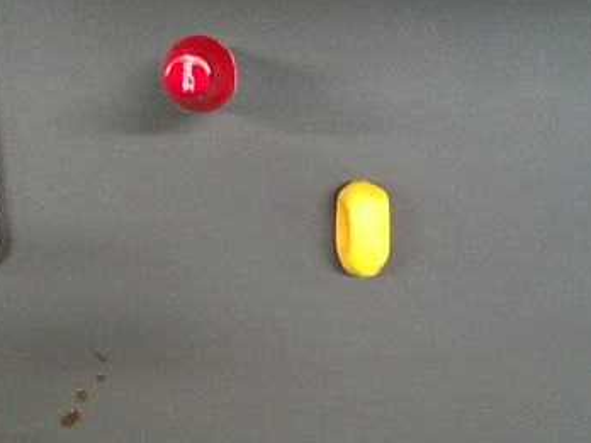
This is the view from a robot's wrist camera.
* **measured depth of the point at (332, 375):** 613 mm
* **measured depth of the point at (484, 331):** 615 mm
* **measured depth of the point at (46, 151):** 554 mm
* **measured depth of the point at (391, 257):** 594 mm
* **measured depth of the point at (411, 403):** 625 mm
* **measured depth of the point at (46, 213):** 564 mm
